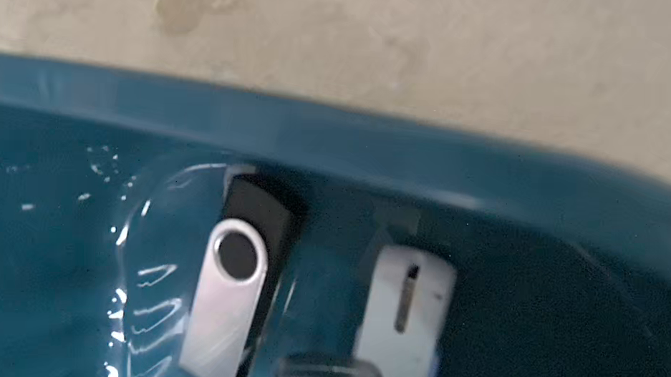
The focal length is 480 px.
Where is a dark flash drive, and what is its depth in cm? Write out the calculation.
Position in the image: (255, 230)
Edge pixels: (200, 273), (272, 298)
Apparent span = sqrt((272 - 200)**2 + (298 - 273)**2) = 76 px
Real span ~ 1.8 cm
Distance = focal length * real span / apparent span = 480 * 1.8 / 76 = 11.4 cm
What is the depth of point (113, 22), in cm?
13.3
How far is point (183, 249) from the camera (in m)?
0.131
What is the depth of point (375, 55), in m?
0.105
